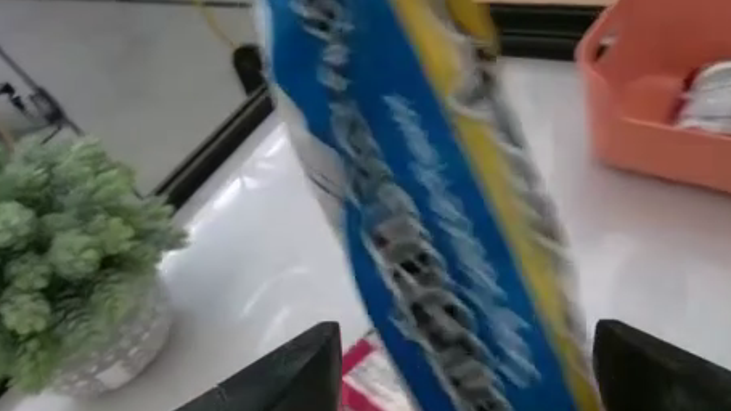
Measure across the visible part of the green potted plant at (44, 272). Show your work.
Real size ~ 13.2 cm
Edge pixels: (44, 143), (44, 389)
Size in pixels = 389 - 143 = 246 px
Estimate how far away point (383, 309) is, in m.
0.089
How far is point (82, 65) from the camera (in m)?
2.892
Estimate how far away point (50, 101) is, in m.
2.636
